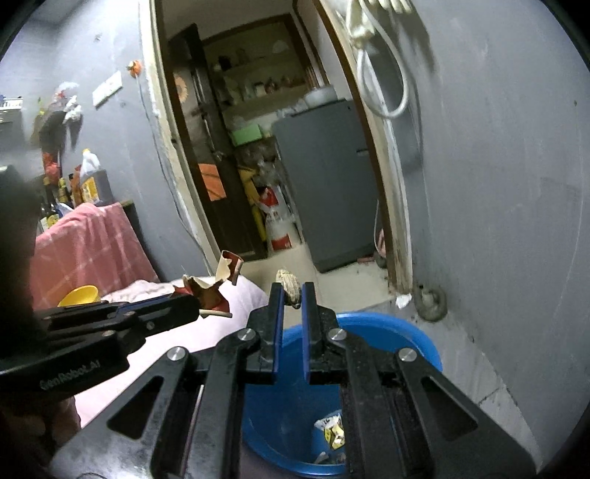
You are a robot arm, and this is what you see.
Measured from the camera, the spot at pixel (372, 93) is 61.2 centimetres away.
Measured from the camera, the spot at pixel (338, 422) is 33.3 centimetres away.
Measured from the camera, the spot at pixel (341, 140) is 101.7 centimetres away.
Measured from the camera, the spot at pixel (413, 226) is 76.0 centimetres away.
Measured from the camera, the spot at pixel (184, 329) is 26.5 centimetres away.
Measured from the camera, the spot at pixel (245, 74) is 164.4 centimetres away.
